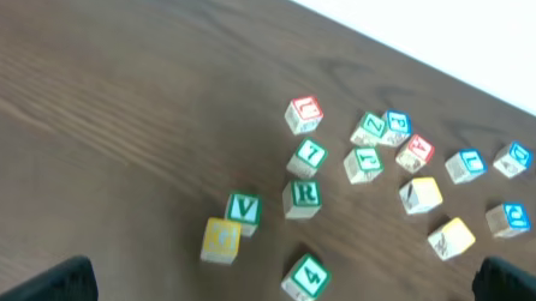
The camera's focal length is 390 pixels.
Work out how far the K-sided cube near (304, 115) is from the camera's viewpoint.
441 millimetres
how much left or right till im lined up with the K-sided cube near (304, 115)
26 millimetres right
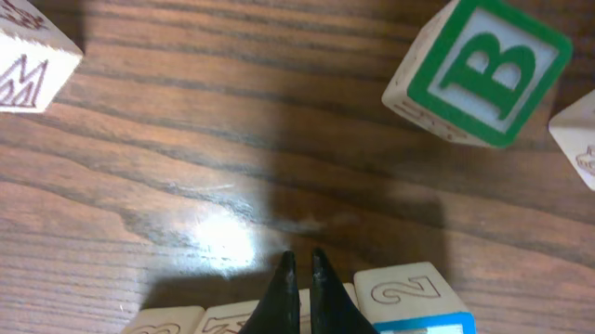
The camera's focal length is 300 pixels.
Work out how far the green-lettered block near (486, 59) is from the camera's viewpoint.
73 millimetres
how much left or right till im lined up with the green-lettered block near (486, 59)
47 millimetres right
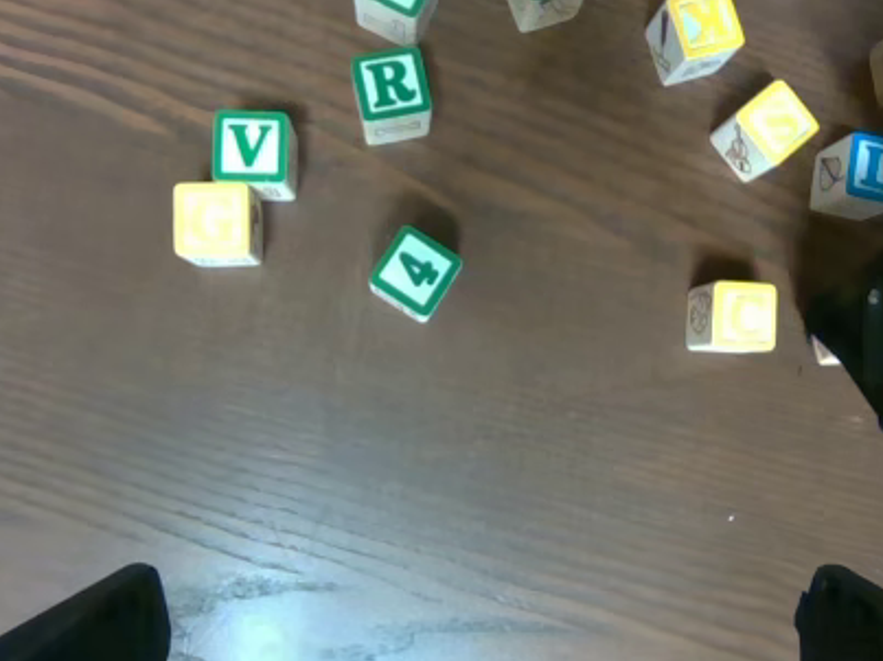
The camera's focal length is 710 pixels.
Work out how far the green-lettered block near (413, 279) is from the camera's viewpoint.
300 millimetres
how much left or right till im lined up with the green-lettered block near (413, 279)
27 millimetres left
